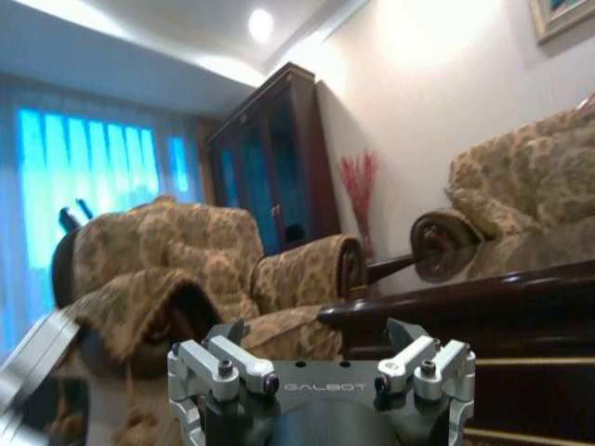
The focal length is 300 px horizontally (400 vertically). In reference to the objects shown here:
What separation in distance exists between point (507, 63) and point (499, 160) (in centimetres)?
63.3

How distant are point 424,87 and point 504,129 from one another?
2.162 ft

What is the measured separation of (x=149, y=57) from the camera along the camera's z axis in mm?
2751

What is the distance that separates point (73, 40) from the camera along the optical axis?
2.418m

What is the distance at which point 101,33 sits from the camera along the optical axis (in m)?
2.416

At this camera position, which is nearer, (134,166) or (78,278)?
(78,278)

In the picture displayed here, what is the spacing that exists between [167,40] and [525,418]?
3.211 meters

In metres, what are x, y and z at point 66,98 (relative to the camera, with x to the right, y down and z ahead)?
(-2.302, -0.948, 2.935)

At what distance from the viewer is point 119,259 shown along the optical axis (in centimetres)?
128.1

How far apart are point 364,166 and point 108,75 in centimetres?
252.8

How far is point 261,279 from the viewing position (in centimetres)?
172.9

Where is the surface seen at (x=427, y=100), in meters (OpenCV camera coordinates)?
(1.051, -0.791, 2.495)

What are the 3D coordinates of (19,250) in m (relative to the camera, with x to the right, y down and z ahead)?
(-2.356, 0.144, 2.499)

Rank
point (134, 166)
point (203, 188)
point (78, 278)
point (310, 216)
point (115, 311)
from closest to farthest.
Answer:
point (115, 311), point (78, 278), point (310, 216), point (134, 166), point (203, 188)

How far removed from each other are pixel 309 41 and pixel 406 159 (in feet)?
4.938

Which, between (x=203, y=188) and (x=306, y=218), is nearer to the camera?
(x=306, y=218)

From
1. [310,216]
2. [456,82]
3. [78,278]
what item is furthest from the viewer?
[310,216]

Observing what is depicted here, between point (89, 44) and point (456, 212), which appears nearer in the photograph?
point (456, 212)

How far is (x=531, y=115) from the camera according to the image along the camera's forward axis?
2054 mm

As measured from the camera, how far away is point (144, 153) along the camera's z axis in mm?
3424

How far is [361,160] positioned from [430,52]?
876 mm

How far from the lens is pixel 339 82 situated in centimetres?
304.6

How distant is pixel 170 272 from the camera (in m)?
0.815
